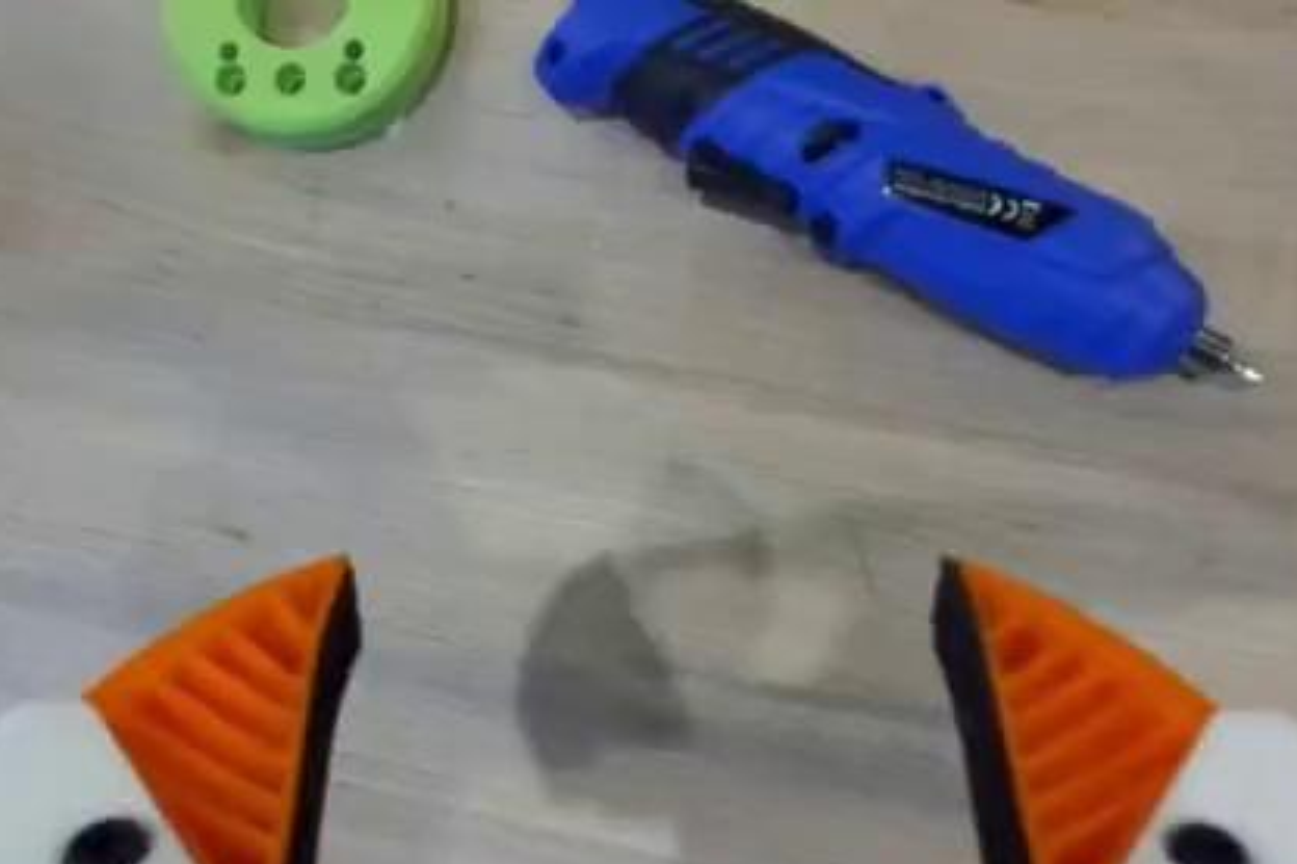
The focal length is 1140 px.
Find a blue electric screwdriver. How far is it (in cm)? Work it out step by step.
Location: (834, 151)
Endpoints: (873, 269), (951, 105)
Apparent span = √((951 − 873)² + (269 − 105)²) = 182 px
Real span ≈ 5.0 cm
Distance from the camera = focal length × real span ÷ apparent span = 1140 × 5.0 ÷ 182 = 31.3 cm
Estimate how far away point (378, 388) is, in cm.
36.9
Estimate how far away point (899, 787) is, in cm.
35.5
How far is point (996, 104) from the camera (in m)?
0.352
